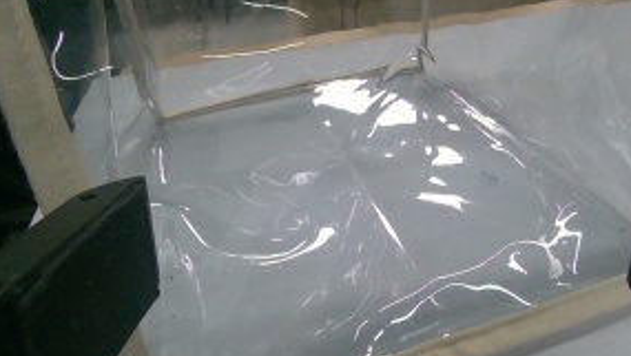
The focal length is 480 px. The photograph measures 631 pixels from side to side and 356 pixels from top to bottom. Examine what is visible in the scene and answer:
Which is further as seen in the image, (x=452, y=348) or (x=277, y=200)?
(x=277, y=200)

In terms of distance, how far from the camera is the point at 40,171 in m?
0.099

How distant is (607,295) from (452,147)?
0.129 m

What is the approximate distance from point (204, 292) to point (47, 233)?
13.6 cm

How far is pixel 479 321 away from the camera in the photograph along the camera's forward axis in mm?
174

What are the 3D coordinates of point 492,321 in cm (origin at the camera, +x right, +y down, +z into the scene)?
(6.2, 5.0, 16.3)

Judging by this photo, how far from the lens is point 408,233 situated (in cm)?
21.9

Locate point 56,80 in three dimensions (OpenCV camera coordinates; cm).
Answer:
(-5.9, -2.2, 11.3)

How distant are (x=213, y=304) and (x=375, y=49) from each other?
28.8 centimetres

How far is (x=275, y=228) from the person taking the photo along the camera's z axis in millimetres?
229

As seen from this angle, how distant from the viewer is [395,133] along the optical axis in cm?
29.6

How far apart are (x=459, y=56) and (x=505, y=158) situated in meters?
0.165

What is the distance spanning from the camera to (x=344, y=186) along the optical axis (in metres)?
0.253

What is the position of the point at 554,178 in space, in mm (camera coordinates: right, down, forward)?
(124, 0, 242)

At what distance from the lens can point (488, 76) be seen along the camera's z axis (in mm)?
358

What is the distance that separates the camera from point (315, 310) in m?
0.187

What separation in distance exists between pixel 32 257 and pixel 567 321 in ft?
0.532

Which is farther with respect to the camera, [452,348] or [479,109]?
[479,109]

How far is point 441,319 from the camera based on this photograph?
0.176m

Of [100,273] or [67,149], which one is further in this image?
[67,149]

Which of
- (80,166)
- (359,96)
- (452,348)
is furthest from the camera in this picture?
(359,96)

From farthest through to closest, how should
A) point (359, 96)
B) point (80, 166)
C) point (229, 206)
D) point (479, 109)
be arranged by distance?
point (359, 96), point (479, 109), point (229, 206), point (80, 166)

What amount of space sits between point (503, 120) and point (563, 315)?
16.4 cm
